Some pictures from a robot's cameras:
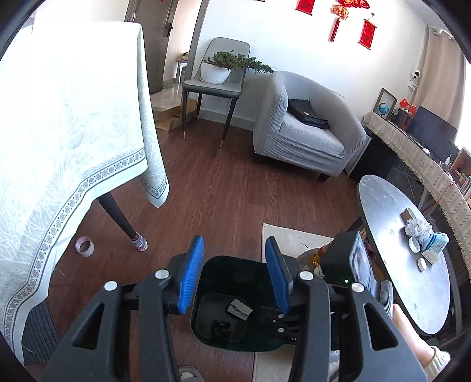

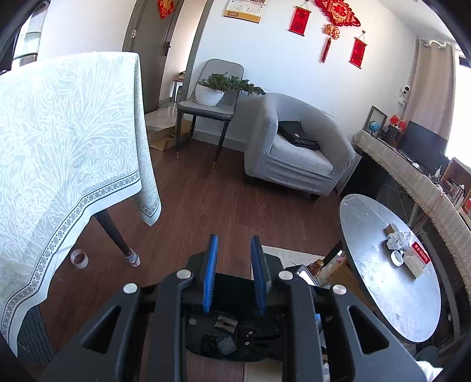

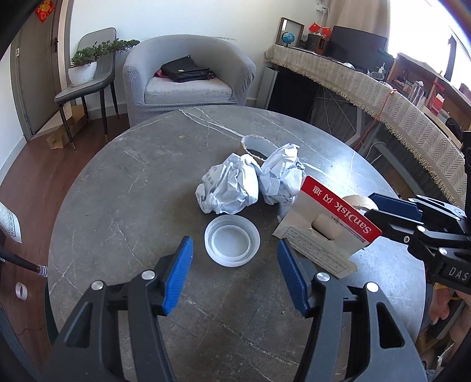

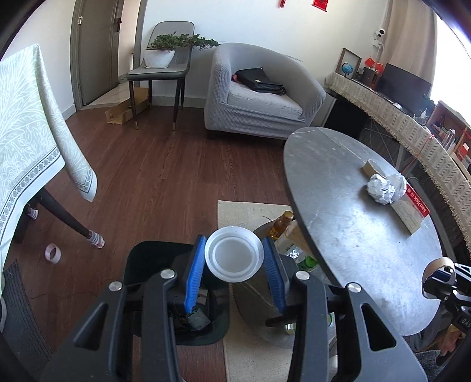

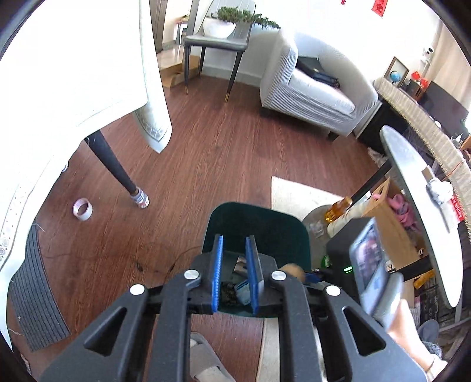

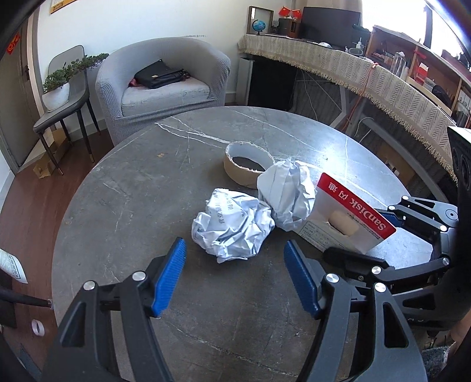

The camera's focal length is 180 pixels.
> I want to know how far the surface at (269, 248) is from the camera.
around 13.4 centimeters
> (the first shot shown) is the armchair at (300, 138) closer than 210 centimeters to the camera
yep
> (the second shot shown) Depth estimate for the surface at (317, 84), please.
around 126.4 centimeters
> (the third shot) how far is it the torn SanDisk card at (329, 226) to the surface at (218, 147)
around 15.3 centimeters
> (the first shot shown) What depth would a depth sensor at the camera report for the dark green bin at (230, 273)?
around 46.4 centimeters
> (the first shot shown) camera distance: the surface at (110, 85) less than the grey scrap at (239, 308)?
yep
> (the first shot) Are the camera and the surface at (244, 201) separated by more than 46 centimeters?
yep
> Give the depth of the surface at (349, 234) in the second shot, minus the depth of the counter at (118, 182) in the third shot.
13.8 centimeters
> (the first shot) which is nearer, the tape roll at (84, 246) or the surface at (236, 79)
the tape roll at (84, 246)
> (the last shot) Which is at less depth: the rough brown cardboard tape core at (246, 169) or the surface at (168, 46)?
the rough brown cardboard tape core at (246, 169)
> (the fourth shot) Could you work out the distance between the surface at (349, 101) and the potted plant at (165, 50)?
around 149.1 centimeters
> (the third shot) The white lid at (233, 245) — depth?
around 13.3 centimeters
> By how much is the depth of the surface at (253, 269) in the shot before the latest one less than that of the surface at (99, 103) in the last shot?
89.7 centimeters
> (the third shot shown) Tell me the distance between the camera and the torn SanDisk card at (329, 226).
around 11.1 centimeters
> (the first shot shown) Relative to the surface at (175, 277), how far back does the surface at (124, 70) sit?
around 10.7 centimeters
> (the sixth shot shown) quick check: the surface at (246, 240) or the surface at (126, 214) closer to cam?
the surface at (246, 240)
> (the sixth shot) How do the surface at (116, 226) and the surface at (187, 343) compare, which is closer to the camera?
the surface at (187, 343)
